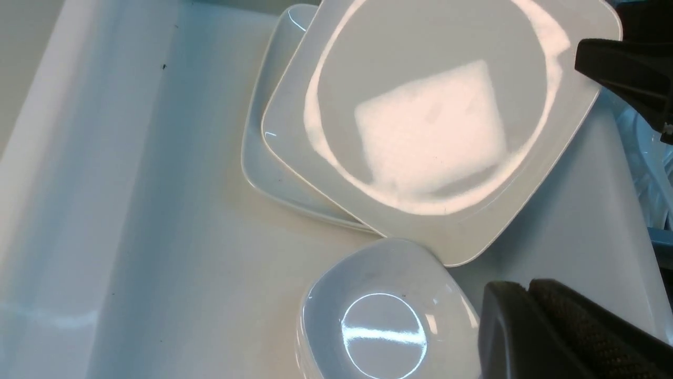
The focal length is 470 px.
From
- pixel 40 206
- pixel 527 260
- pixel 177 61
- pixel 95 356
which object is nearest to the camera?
pixel 40 206

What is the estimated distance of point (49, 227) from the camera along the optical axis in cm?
29.2

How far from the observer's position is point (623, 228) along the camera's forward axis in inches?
12.56

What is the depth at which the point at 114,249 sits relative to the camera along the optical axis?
1.254ft

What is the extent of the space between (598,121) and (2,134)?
48.9 cm

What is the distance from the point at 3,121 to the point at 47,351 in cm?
22.7

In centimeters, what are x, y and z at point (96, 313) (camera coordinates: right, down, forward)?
(-18.1, 8.8, 35.8)

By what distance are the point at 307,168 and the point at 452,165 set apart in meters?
0.13

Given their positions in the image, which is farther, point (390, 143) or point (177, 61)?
point (177, 61)

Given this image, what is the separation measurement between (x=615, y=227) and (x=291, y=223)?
25.1 cm

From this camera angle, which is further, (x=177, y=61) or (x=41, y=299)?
(x=177, y=61)

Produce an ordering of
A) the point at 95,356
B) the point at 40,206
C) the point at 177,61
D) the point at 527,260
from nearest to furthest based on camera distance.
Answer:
the point at 40,206, the point at 95,356, the point at 527,260, the point at 177,61

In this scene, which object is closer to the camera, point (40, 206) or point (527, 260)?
point (40, 206)

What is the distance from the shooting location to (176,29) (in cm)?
49.4

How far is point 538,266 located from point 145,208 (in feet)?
1.09

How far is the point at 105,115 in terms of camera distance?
354 millimetres

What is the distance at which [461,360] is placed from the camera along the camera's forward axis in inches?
13.53

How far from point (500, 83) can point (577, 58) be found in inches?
2.25

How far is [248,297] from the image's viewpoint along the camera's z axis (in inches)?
15.22

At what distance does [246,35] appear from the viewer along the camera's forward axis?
1.689 feet

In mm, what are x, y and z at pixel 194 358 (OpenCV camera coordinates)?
(-108, 122, 359)

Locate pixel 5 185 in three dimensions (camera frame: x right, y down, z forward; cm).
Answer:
(-19.7, -0.6, 28.1)

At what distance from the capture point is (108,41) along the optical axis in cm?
34.4
